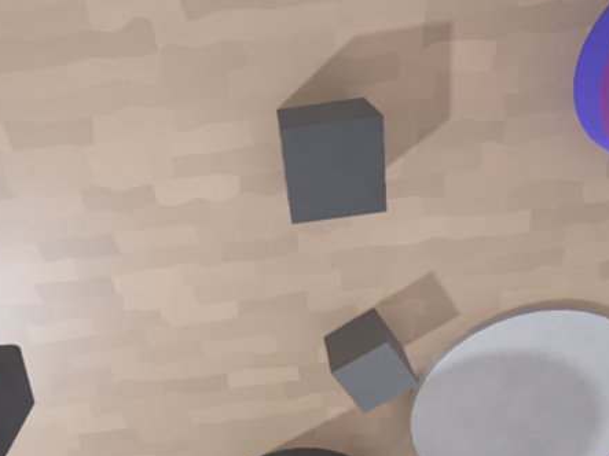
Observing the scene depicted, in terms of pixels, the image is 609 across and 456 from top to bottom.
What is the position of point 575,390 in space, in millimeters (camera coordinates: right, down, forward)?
(112, 68, 234)

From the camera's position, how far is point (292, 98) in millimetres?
180

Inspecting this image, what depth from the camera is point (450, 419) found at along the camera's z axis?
9.24 inches

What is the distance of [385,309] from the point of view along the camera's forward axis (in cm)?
21.5

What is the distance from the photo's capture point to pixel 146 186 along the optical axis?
187 millimetres

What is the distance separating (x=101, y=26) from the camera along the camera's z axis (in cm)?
16.7

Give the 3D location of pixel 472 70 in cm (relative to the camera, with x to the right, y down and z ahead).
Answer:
(5.3, -5.0, 18.2)

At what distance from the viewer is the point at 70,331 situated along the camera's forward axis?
20.7cm

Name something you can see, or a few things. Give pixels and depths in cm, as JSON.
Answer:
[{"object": "block", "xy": [333, 160], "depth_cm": 16.0}, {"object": "cube", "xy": [369, 361], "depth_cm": 19.5}, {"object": "coaster", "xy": [527, 401], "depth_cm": 23.4}]

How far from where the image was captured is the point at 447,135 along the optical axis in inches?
7.47

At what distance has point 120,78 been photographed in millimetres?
173
